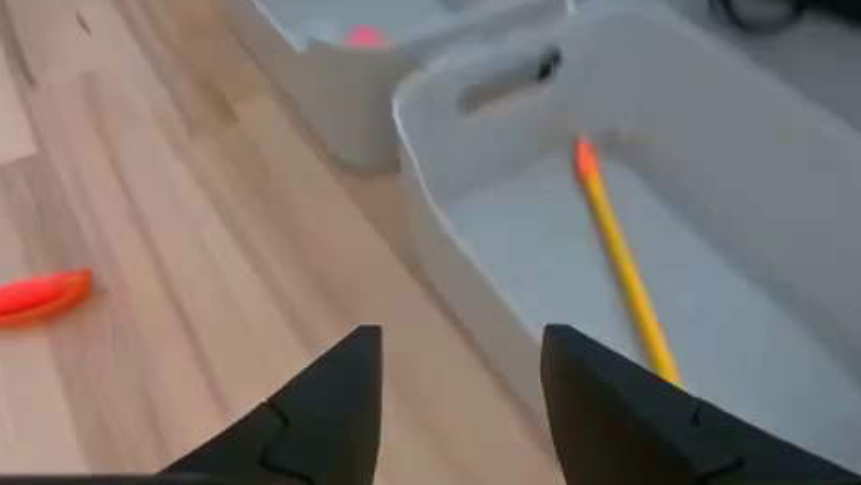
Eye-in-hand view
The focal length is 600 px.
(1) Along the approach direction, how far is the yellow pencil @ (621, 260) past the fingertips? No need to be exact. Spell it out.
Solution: One hundred fifty-two millimetres.
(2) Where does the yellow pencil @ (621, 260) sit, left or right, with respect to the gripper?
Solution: Right.
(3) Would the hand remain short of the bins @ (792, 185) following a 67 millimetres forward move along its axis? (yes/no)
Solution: Yes.
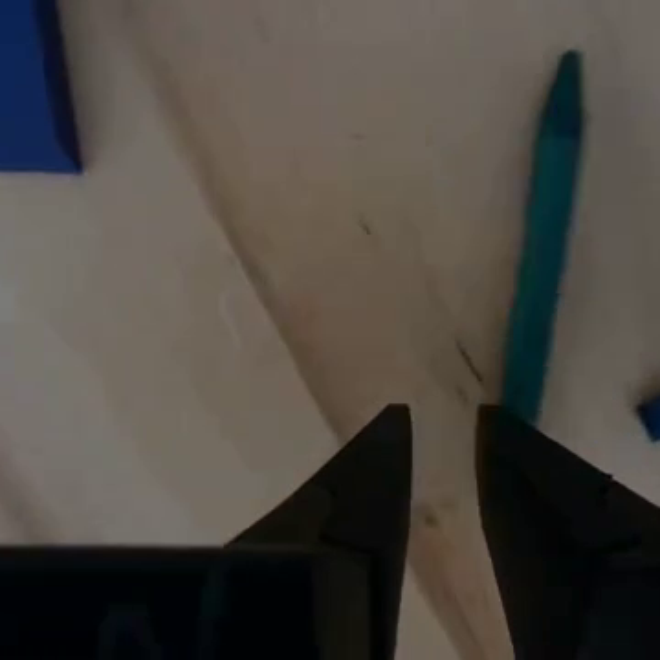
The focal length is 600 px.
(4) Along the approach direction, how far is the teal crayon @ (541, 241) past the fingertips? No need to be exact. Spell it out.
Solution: Six millimetres.
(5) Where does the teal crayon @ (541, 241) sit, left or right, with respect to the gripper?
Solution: Right.
